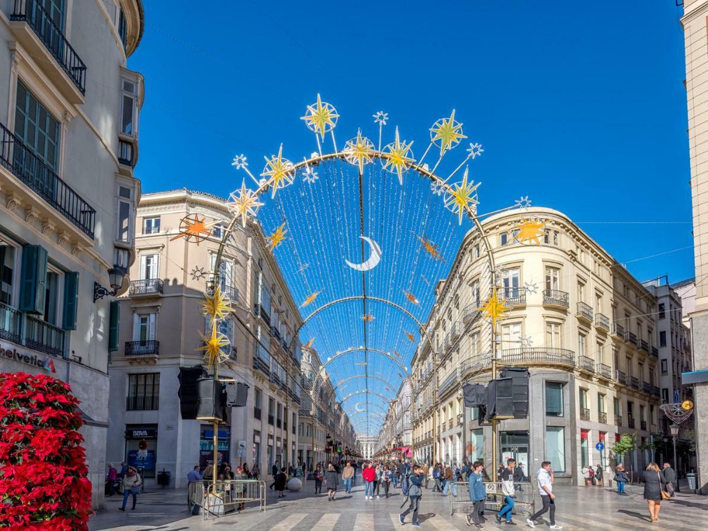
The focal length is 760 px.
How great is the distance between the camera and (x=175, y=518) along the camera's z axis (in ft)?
65.0

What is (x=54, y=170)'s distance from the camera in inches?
719

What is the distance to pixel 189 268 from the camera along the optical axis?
4159cm

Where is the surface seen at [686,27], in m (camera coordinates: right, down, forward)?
(14.76, -10.57, 33.64)

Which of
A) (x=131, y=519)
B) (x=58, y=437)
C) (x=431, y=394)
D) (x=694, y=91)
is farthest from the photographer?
(x=431, y=394)

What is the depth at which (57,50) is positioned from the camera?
18.0 metres

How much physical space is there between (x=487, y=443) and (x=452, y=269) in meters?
12.9

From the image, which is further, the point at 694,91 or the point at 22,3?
the point at 694,91

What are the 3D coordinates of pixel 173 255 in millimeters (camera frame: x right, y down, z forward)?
(-9854, -555, 41658)

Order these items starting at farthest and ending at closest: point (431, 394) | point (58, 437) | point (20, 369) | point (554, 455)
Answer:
point (431, 394)
point (554, 455)
point (20, 369)
point (58, 437)

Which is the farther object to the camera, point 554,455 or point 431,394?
point 431,394

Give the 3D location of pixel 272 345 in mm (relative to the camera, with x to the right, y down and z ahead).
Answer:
(-6057, 5949, 56279)

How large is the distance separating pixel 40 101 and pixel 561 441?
119 feet

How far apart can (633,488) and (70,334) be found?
34.0m

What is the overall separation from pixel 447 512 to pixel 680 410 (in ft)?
62.8

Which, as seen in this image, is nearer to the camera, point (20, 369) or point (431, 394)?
point (20, 369)

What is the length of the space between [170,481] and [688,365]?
53960mm

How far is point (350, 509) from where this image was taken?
23783mm

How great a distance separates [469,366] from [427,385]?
24.1 meters

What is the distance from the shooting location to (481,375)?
152 feet

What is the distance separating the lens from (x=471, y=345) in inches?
1971

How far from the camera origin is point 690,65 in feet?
109

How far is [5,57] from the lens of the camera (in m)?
15.6
